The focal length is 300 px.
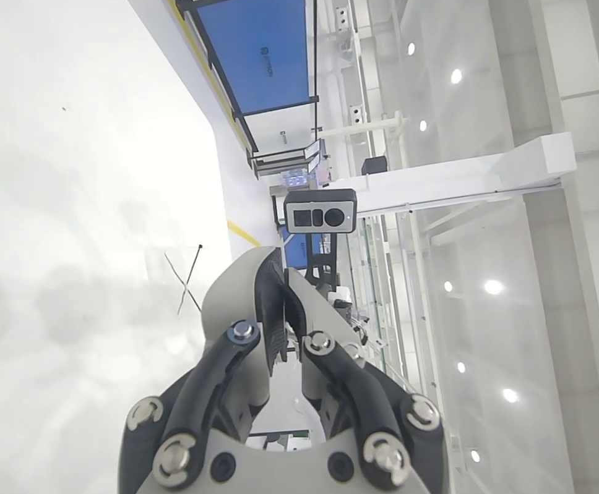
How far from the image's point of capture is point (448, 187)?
9.442 feet

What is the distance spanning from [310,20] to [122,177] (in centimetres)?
251.9

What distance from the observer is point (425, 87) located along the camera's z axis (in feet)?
12.960

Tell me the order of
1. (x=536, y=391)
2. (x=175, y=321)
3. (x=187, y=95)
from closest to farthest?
(x=175, y=321)
(x=187, y=95)
(x=536, y=391)

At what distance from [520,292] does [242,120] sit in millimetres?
3324

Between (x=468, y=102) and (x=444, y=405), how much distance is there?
3944 millimetres

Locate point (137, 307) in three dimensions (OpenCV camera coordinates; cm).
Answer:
(-18.1, 6.8, 30.6)

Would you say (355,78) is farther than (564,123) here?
Yes

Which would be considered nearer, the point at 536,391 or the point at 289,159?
the point at 536,391

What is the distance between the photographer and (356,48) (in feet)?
13.923

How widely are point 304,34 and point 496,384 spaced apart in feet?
12.946

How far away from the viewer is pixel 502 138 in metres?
2.910

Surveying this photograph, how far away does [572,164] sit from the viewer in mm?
2201

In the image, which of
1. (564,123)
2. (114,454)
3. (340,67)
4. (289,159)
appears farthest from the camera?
(340,67)

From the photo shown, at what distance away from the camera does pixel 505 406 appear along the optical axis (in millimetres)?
3096

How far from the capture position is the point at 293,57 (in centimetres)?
245.6

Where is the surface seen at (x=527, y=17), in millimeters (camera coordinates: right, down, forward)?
(1927, -1948, 2556)

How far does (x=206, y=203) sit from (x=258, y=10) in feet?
6.873

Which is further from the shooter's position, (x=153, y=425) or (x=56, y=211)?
(x=56, y=211)

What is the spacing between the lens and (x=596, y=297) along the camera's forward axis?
83.91 inches

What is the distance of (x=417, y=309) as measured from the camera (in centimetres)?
463.3

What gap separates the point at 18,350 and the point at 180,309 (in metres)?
0.239

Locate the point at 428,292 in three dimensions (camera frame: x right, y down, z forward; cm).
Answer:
(193.9, 68.4, 443.8)
